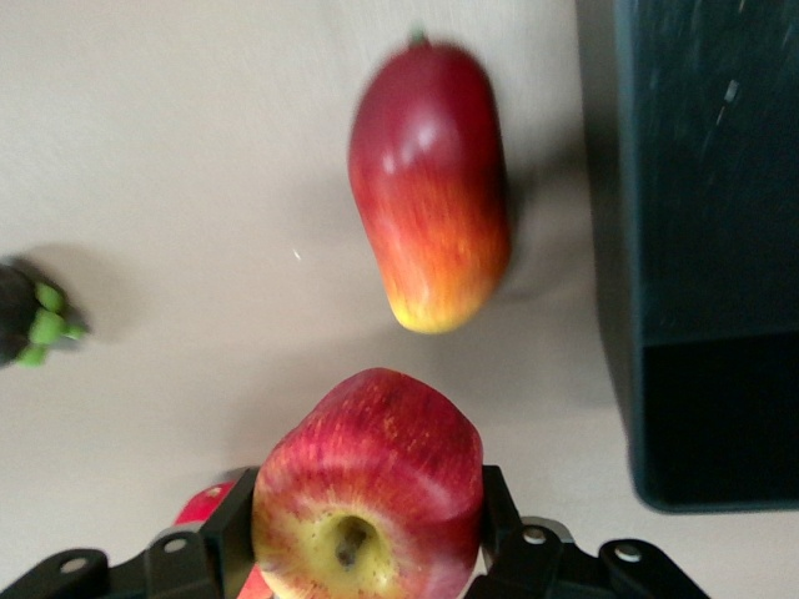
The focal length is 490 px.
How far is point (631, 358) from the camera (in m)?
0.150
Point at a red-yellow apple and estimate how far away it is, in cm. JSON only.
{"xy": [368, 479], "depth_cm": 12.0}
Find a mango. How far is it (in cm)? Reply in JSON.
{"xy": [431, 187], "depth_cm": 17.2}
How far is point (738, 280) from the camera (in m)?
0.224
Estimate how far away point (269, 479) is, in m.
0.130
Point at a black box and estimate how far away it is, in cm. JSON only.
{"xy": [712, 250], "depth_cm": 22.0}
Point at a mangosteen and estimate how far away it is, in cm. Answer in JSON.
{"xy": [31, 318], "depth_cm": 26.6}
